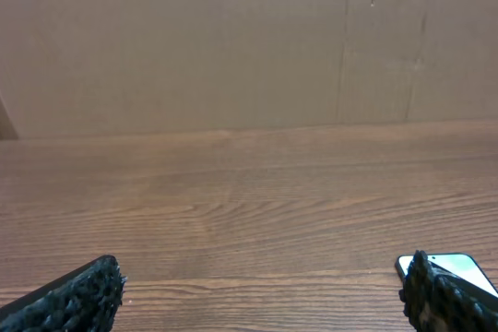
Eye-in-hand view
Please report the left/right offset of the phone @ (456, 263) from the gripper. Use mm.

right: 186

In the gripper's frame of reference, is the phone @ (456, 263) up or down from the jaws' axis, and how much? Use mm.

down: 141

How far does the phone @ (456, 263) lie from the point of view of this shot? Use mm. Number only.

291

